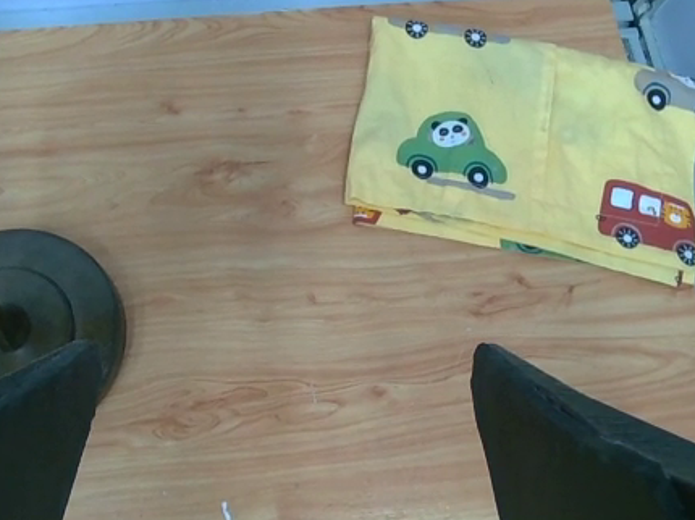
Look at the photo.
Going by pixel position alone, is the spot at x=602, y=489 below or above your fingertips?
below
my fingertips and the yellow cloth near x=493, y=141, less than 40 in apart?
yes
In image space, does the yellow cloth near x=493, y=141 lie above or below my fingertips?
above
